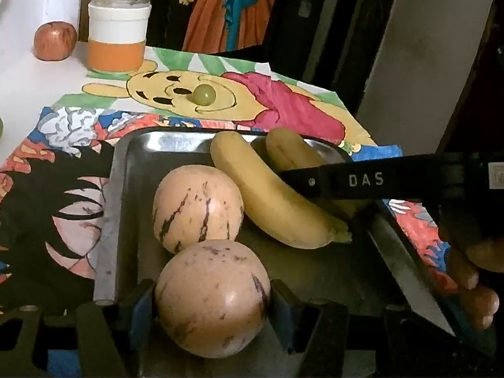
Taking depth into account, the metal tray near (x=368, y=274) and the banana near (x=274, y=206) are 78 mm apart.
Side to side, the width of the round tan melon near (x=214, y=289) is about 46 mm.
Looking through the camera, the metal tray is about 208 mm away.
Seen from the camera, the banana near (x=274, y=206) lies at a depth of 209 mm.
